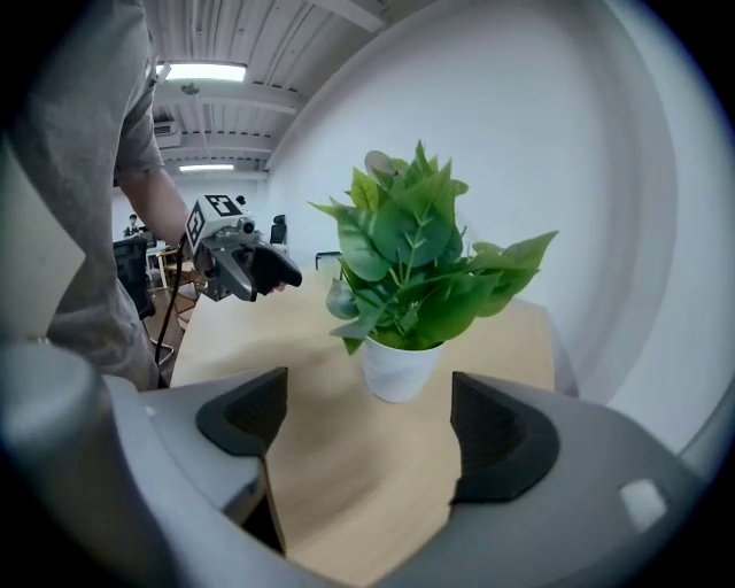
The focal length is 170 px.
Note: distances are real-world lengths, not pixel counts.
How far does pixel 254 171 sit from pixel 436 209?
501.9cm

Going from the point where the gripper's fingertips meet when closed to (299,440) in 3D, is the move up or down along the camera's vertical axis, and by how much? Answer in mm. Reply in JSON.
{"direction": "down", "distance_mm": 94}

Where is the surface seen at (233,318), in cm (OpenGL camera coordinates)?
(-31.0, -6.1, -33.9)

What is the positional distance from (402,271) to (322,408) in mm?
174

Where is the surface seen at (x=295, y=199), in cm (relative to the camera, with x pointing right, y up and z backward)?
(-98.2, 125.7, -208.6)

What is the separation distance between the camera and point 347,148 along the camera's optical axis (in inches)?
45.74

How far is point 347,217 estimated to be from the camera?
5.43 inches

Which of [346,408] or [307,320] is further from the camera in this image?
[307,320]

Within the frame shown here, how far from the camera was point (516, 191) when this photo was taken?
48.1 cm

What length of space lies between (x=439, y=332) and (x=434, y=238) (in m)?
0.08

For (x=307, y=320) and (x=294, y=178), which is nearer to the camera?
(x=307, y=320)

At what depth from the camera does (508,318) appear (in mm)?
386

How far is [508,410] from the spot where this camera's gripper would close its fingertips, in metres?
0.09

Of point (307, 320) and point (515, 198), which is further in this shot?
point (515, 198)

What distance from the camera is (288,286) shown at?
0.56m

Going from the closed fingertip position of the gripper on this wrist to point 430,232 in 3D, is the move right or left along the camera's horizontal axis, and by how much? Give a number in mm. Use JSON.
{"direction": "right", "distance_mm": 53}

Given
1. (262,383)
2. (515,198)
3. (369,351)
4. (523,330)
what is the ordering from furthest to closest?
(515,198) → (523,330) → (369,351) → (262,383)

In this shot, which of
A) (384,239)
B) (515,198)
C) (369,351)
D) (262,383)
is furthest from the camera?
(515,198)

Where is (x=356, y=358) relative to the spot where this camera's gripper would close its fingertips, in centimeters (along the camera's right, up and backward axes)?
(-1.1, -5.0, -15.1)

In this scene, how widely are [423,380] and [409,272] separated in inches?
5.23

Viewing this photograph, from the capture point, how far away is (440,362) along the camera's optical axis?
0.825ft

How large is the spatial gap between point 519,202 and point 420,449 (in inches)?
31.23

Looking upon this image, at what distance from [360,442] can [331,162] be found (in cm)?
183.4

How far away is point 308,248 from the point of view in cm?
201.1

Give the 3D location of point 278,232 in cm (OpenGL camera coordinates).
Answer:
(-150.5, 99.8, -263.7)

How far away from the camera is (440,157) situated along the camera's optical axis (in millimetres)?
675

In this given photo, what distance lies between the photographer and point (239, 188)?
329.0 centimetres
